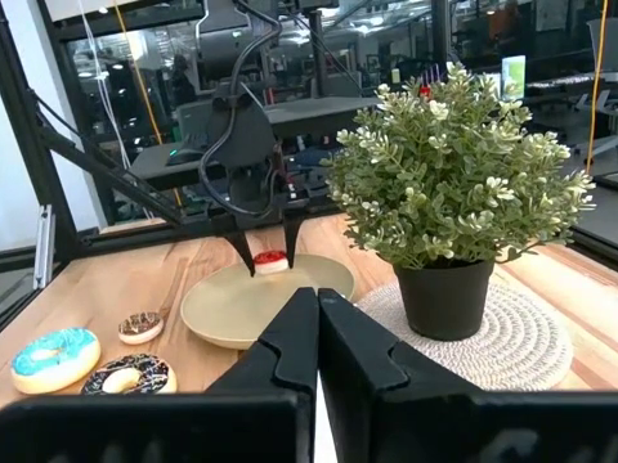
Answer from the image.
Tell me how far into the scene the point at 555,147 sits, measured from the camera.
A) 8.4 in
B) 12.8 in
B

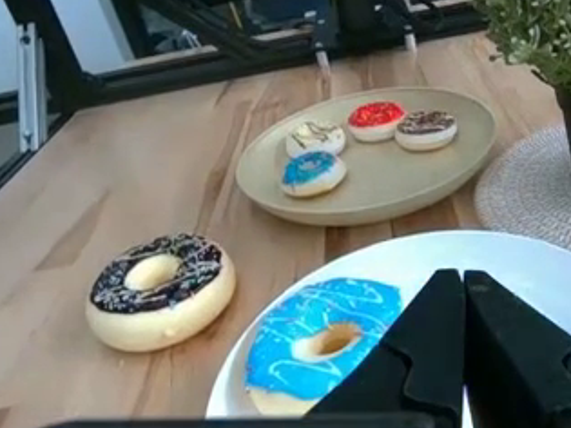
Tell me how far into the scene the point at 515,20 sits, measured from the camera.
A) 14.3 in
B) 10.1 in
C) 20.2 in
B

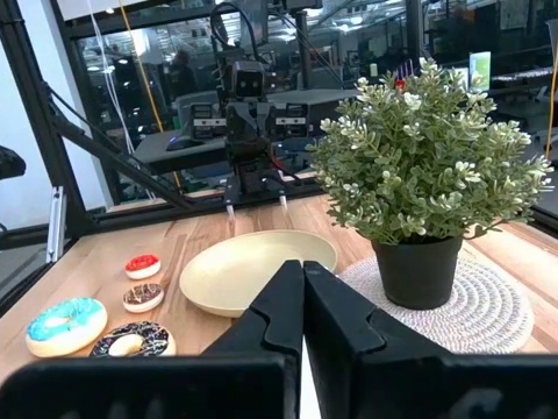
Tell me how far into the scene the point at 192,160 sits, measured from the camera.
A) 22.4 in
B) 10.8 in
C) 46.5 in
C

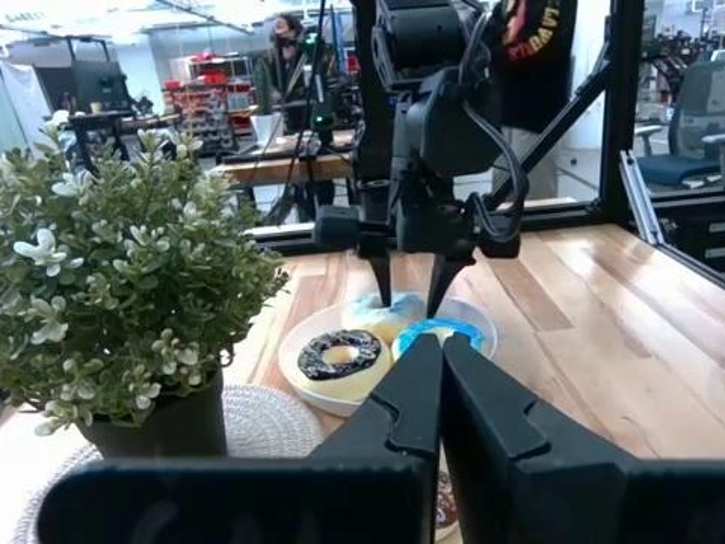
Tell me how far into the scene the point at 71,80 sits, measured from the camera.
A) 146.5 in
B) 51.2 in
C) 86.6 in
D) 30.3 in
A

